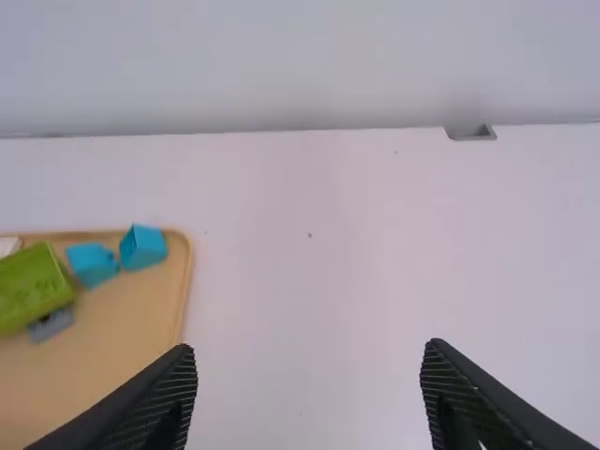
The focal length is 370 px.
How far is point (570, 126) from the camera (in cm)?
51.1
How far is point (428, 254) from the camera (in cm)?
37.3
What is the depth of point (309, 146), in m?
0.479
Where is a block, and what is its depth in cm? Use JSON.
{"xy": [142, 247], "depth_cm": 34.2}
